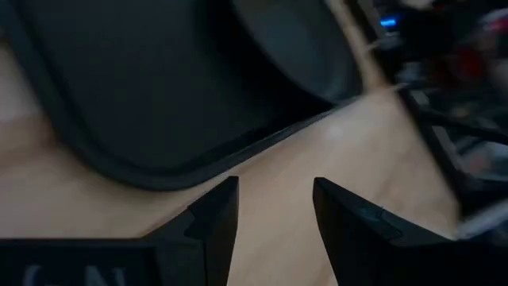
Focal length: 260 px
Q1. State the lateral offset of the tray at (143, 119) with respect to the gripper tips. Use cm. Reply in plain English.
A1. From here, 9.2 centimeters left.

Q2. The tray: how far in front of the fingers, along the direction the hand points, in cm? Reply in plain English.
A2. 8.5 centimeters ahead.

Q3. Give the vertical distance between the gripper's pointing direction and the tray in the hand-mounted camera view. Use cm. Reply in plain English.
A3. Target offset 1.0 centimeters up.

